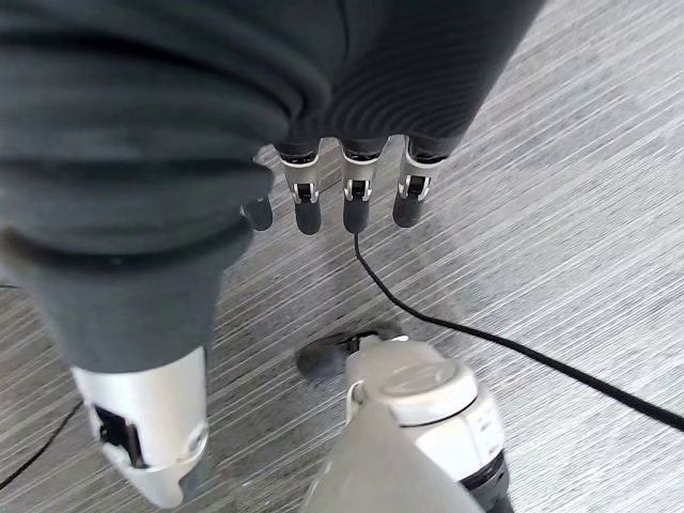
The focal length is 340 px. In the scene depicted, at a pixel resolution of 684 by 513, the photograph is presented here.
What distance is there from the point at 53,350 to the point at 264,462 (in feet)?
1.405

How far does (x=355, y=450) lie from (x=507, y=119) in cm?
57.3

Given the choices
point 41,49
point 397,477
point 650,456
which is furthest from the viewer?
point 650,456

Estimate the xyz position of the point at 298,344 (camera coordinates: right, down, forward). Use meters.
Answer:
(-0.047, 0.122, 0.577)

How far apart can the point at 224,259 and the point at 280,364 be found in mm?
544

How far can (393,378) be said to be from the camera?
10.59 inches

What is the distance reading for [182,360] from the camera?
2.59 inches

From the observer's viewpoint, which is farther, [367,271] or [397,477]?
[367,271]

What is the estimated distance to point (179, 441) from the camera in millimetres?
73

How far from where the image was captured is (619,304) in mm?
529

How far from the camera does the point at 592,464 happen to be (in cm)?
52.3

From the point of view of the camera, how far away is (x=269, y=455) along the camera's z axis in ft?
1.879

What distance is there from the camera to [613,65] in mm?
539

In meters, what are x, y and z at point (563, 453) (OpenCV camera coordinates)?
(0.371, 0.282, 0.528)

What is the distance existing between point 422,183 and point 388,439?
0.511ft

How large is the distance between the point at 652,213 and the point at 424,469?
607 mm

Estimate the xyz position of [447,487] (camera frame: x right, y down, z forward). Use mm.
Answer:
(61, 108, 170)

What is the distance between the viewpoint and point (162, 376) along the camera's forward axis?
64mm

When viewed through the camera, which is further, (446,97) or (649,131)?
(649,131)

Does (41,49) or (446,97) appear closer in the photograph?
(41,49)

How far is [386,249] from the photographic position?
1.874ft

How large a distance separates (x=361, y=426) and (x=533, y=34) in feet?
2.212

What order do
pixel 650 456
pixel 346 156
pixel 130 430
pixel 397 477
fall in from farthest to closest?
pixel 650 456, pixel 397 477, pixel 346 156, pixel 130 430
